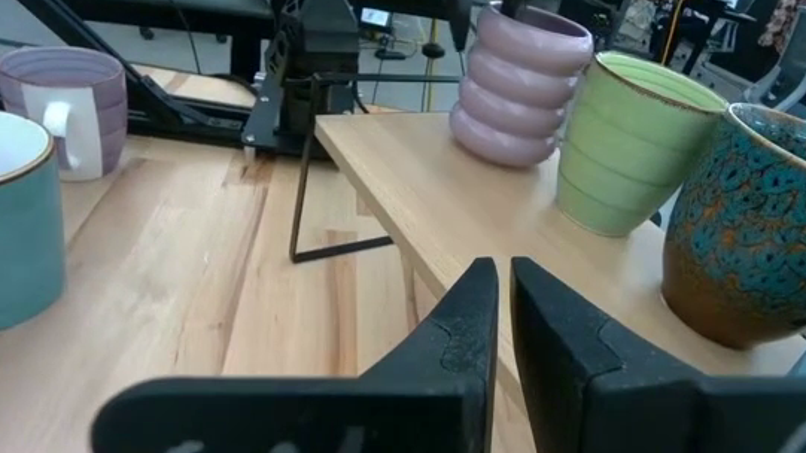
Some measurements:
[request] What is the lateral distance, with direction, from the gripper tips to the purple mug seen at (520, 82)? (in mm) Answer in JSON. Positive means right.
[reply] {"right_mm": 31}
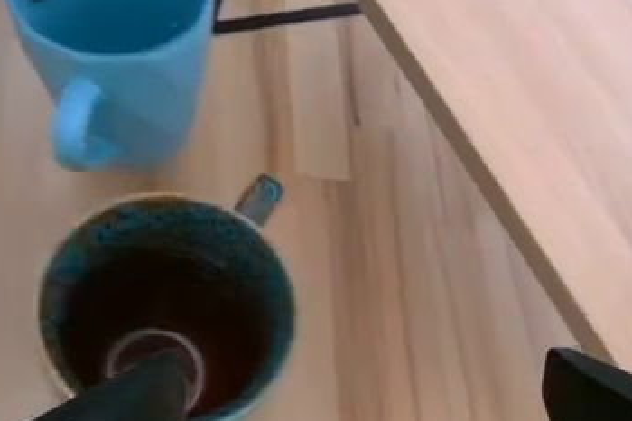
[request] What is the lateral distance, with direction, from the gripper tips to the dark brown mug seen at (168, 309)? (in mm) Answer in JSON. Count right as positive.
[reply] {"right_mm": -87}
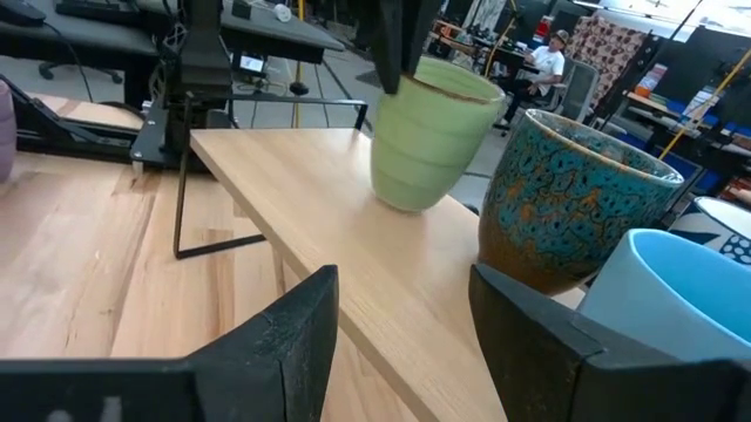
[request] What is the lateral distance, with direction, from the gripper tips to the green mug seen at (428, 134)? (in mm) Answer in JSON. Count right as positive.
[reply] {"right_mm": 28}
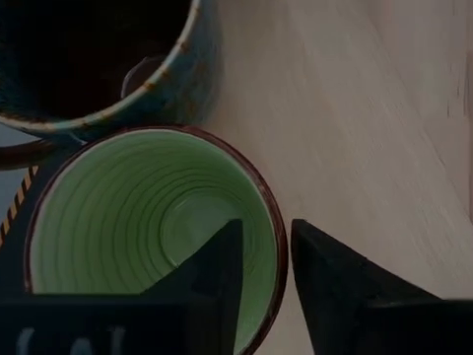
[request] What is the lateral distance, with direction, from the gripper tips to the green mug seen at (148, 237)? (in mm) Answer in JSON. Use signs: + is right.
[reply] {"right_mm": -57}
